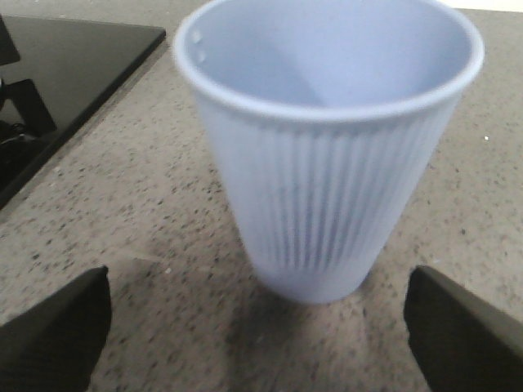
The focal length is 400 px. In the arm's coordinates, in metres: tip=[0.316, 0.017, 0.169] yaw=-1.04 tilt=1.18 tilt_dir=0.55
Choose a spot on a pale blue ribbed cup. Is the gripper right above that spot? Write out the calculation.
Pale blue ribbed cup: pixel (328, 100)
Spot straight below the gripper: (275, 367)
Gap right in the picture: about 0.029 m
Gap up in the picture: about 0.078 m
Picture right, in the arm's axes = (cos(yaw), sin(yaw)) = (cos(-1.04), sin(-1.04)) = (0.506, -0.862)
Picture up, in the arm's axes = (-sin(yaw), cos(yaw)) = (0.862, 0.506)
Move = gap right * picture right + gap up * picture up = 0.029 * (0.506, -0.862) + 0.078 * (0.862, 0.506) = (0.082, 0.014) m
Goal = tip + move = (0.316, 0.017) + (0.082, 0.014) = (0.398, 0.031) m
Distance to move = sqrt(0.082^2 + 0.014^2) = 0.083 m
Lined up (within 0.02 m)? 0.083 >= 0.02, so no
